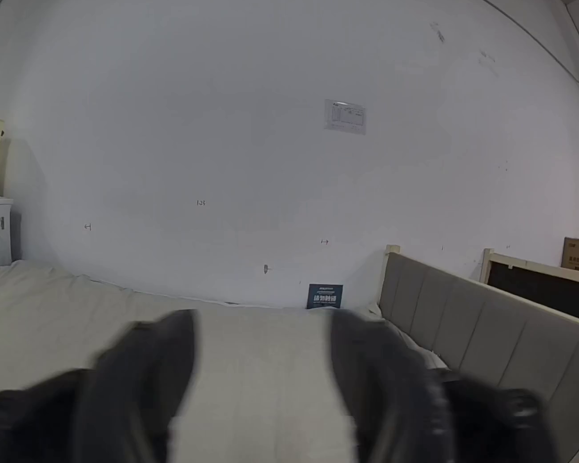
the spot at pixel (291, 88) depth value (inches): 44.7
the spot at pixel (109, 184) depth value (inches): 42.0
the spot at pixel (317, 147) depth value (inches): 46.7
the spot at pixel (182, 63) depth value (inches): 41.0
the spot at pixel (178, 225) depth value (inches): 44.8
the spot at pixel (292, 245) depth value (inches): 48.0
